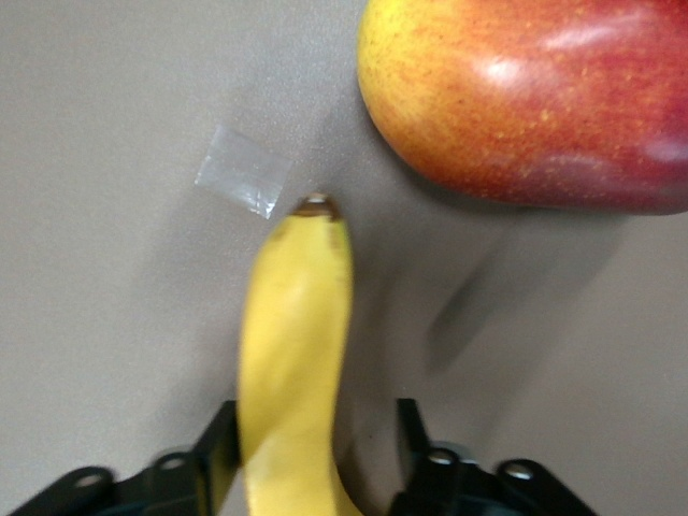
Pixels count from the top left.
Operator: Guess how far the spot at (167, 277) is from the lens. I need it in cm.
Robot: About 15.6 centimetres from the camera.
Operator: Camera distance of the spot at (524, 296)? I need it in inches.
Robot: Approximately 6.5 inches.
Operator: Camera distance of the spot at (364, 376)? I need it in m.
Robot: The spot at (364, 376) sits about 0.167 metres away.
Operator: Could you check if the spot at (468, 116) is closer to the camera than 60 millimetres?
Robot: nope
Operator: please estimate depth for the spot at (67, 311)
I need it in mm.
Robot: The depth is 156 millimetres.
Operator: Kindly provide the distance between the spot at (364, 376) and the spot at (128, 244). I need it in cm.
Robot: Approximately 10.3 centimetres.
